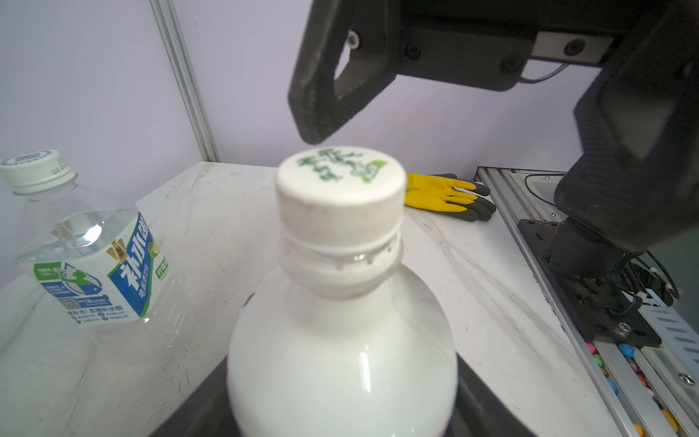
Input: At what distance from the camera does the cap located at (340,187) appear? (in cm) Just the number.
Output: 4.9
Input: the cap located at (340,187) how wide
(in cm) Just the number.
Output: 2.7
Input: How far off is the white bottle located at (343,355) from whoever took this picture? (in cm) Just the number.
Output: 6.1
